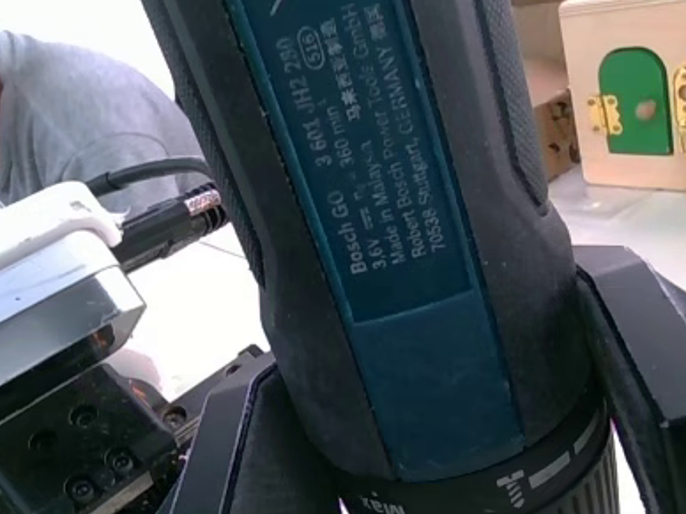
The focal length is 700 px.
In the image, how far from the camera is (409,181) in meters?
0.06

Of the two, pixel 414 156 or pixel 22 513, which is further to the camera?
pixel 22 513

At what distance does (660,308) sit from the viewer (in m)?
0.07

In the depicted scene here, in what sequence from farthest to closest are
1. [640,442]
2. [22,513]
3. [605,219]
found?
[605,219] → [22,513] → [640,442]

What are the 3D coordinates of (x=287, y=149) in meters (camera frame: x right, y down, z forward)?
(-0.005, -0.009, 0.063)

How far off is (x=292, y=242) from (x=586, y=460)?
40 millimetres

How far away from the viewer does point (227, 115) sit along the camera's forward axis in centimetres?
6.4

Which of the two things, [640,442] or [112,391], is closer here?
[640,442]

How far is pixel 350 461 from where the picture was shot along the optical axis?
0.246 ft

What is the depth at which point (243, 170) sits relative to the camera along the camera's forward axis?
0.214 ft

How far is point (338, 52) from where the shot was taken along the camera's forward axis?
6.0cm

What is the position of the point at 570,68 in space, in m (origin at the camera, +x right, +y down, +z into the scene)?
(0.153, -0.127, 0.472)

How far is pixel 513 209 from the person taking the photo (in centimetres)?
6.5

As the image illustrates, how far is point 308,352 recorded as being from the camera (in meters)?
0.07

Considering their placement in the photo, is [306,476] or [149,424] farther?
[149,424]

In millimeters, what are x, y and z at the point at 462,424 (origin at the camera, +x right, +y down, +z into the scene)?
(12, 17, 70)

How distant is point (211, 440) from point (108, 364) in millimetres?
76

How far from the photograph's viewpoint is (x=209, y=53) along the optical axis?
6.3 cm

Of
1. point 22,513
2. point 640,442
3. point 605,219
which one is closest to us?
point 640,442

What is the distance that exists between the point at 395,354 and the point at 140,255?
3.89 inches

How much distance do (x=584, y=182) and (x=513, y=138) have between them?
17.64 inches
